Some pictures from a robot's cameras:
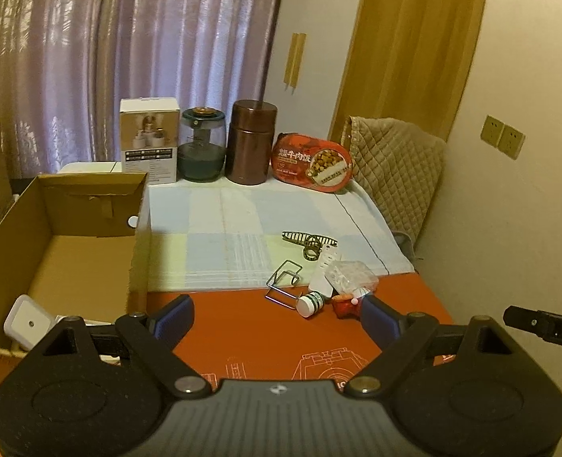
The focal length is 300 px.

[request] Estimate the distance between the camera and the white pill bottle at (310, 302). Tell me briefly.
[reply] Estimated at 42.1 cm.
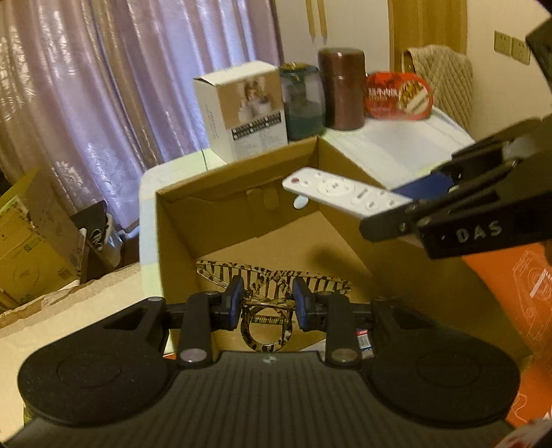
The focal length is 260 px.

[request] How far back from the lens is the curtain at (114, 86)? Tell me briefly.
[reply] I'd say 97.4 cm.
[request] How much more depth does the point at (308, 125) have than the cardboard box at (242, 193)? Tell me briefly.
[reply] Around 21.4 cm deeper.
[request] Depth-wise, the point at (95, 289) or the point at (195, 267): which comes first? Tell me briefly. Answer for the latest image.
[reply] The point at (195, 267) is closest.
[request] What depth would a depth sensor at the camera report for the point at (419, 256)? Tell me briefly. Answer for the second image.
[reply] Its depth is about 20.5 cm.
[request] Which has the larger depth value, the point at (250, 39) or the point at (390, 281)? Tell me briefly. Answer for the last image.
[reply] The point at (250, 39), by depth.
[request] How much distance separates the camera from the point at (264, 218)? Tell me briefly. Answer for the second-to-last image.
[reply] Roughly 62.3 cm.
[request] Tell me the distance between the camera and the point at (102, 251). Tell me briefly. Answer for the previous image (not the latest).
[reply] It's roughly 44.7 cm from the lens.
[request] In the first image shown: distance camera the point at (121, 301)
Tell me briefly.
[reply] Around 38.1 cm.
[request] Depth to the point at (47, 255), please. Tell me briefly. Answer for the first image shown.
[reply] Somewhere near 40.2 cm.
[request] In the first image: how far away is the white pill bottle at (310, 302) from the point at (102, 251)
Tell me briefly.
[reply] Around 35.9 cm.
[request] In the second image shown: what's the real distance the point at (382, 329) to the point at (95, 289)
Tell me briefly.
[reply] Close to 86.3 cm.
